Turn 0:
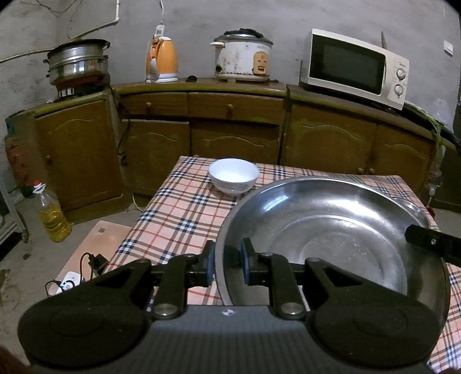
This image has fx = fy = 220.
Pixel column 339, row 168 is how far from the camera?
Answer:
~80.8 centimetres.
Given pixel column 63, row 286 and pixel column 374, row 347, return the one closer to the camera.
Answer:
Pixel column 374, row 347.
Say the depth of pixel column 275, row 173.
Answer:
~67.1 centimetres.
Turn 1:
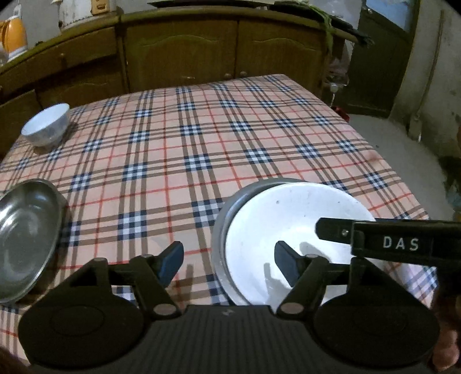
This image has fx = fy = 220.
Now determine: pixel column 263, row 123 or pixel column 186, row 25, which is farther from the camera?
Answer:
Pixel column 186, row 25.
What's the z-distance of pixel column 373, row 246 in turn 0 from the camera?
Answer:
~18.5 centimetres.
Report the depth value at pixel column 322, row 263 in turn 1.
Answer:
~9.3 centimetres.
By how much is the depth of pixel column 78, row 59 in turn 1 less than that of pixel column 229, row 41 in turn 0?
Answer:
28.4 centimetres.
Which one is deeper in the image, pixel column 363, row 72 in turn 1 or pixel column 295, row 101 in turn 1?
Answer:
Pixel column 363, row 72 in turn 1.
